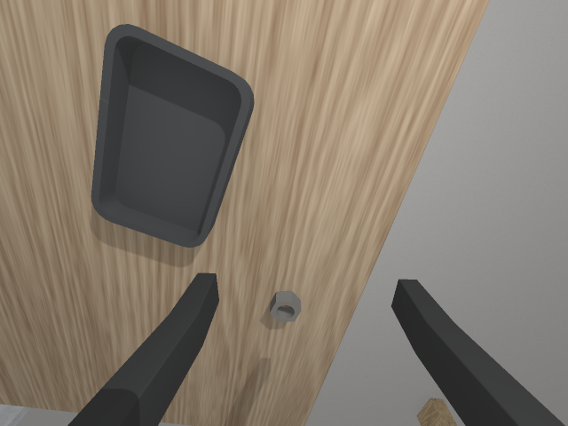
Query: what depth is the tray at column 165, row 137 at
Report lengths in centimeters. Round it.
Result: The camera is 16 centimeters from the tray at column 165, row 137.
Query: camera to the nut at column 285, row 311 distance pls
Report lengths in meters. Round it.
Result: Its depth is about 0.23 meters.
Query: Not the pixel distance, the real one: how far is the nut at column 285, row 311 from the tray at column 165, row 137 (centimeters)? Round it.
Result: Best guess: 18 centimeters.
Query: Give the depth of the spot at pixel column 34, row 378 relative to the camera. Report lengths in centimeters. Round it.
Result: That's 28 centimeters.
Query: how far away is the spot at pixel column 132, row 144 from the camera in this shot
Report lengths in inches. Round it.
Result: Close to 7 inches.
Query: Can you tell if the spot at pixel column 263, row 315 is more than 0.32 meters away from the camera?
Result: no
